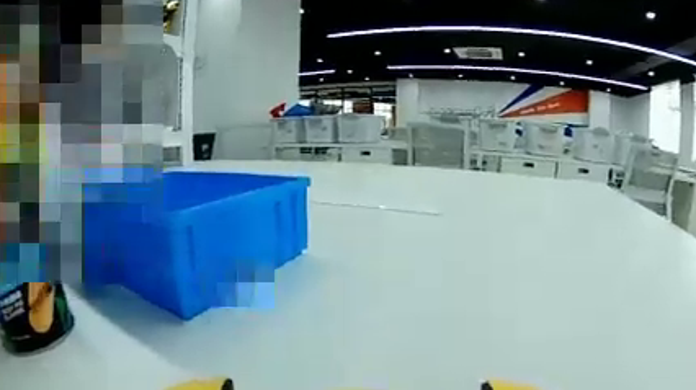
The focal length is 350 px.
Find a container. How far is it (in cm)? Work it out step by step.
Pixel: (356, 128)
Edges: (339, 128), (381, 128)
Apparent size = 381 - 339 = 42 px
Physical size ≈ 34.0 cm
Depth = focal length * physical size / apparent size = 350 * 34.0 / 42 = 283.3 cm
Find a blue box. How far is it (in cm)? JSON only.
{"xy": [193, 240], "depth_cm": 19.9}
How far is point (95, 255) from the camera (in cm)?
25.0
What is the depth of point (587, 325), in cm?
19.1
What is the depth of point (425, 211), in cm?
50.8
